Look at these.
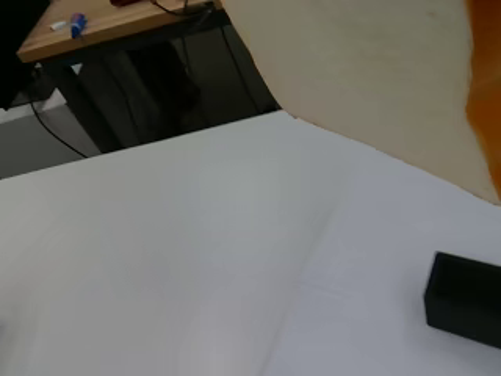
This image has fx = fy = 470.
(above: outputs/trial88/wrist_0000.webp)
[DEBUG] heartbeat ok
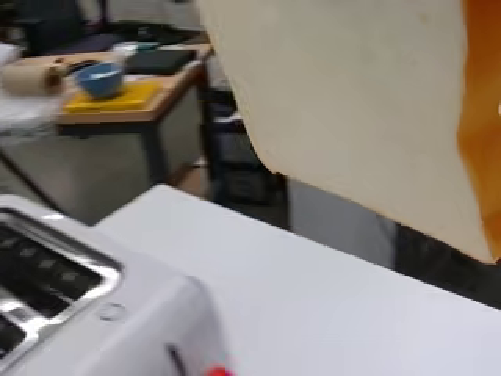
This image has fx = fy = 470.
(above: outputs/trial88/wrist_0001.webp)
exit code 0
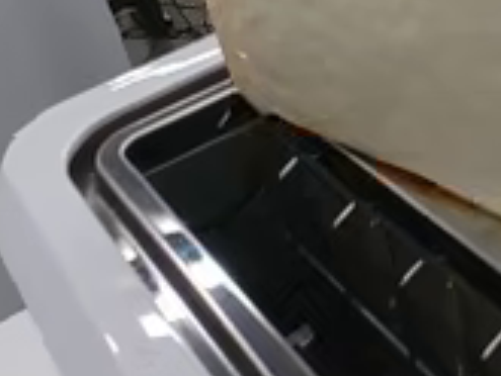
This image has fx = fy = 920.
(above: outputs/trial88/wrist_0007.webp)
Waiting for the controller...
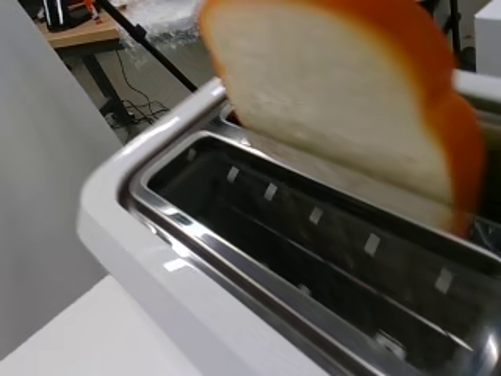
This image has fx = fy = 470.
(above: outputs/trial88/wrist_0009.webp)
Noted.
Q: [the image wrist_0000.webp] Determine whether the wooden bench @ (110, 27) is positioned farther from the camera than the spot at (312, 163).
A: yes
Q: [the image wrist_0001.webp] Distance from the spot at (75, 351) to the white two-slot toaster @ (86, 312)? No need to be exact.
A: Just about 1 inch.
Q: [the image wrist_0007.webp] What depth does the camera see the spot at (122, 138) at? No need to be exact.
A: Its depth is about 9 inches.
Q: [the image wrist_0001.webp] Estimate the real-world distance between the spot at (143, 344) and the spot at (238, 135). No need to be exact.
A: ~72 inches
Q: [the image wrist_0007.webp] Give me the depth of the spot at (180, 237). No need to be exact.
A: That's 8 inches.
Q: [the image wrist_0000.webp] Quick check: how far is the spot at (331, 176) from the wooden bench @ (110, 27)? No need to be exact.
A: I get 33 inches.
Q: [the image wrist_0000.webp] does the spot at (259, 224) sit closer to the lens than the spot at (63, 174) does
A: yes
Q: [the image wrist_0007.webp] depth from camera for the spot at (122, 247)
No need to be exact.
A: Maybe 8 inches.
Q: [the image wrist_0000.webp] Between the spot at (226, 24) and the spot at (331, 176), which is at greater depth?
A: That's the spot at (226, 24).
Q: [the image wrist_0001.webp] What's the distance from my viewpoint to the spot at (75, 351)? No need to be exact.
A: Maybe 9 inches.
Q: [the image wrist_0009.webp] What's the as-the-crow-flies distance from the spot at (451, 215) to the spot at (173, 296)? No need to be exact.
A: It's about 4 inches.
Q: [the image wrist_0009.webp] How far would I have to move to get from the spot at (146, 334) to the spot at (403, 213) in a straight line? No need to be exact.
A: Approximately 14 inches.
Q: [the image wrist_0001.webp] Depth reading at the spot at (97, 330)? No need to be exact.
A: It's about 10 inches away.
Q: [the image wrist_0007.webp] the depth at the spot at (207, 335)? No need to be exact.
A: 7 inches from the camera.
